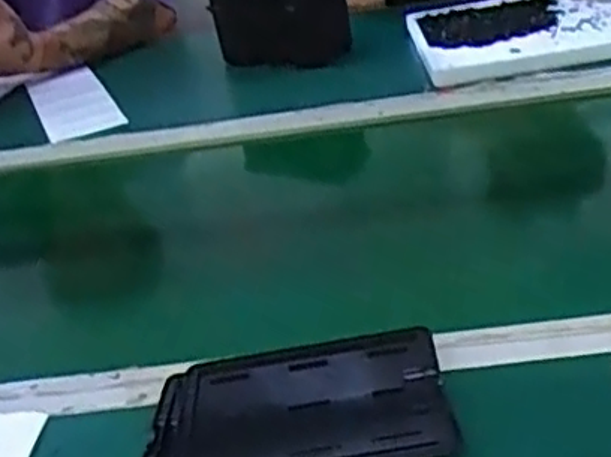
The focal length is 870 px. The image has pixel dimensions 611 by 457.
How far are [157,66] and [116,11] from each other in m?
0.134

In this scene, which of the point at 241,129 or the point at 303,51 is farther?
the point at 303,51

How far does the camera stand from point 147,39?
4.856ft

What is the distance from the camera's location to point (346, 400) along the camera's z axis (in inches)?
21.01

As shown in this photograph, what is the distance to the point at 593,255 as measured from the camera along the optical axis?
5.522ft

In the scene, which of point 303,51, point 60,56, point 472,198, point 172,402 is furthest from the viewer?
point 472,198

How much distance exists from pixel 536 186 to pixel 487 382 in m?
1.203

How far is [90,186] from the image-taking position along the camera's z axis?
144.1 cm

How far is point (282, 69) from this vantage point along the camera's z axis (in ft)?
4.032

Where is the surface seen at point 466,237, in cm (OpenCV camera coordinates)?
(31.6, 1.7, 169.9)

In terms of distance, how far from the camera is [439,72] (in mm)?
1033

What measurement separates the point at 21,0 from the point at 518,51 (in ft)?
3.073

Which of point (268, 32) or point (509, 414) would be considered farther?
point (268, 32)

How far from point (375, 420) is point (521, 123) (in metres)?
1.197

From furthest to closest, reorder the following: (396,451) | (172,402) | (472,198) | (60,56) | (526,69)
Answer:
1. (472,198)
2. (60,56)
3. (526,69)
4. (172,402)
5. (396,451)

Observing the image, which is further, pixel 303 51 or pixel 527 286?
pixel 527 286

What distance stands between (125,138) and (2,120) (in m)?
0.293

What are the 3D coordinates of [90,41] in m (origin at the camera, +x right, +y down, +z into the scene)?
(-0.326, -0.285, 1.382)

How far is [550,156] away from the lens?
1633mm

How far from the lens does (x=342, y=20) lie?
122.1 cm

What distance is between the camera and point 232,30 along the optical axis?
1.220 meters

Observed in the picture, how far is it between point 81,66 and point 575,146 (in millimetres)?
887

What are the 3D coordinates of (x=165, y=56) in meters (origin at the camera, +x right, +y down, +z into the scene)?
(-0.235, -0.290, 1.520)
